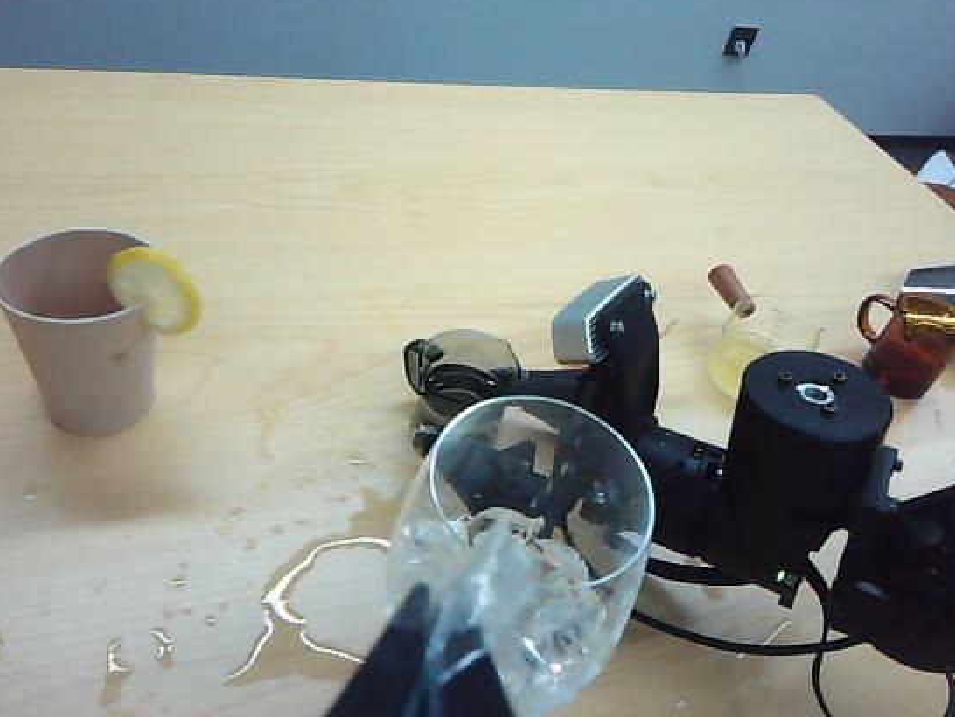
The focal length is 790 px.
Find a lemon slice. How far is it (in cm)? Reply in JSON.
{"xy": [156, 284], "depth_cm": 38.0}
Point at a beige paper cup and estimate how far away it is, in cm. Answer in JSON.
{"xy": [90, 336], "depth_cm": 37.8}
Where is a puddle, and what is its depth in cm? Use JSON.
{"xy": [333, 586], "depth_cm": 39.4}
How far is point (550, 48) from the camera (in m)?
2.055
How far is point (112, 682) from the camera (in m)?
0.341
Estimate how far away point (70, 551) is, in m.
0.381
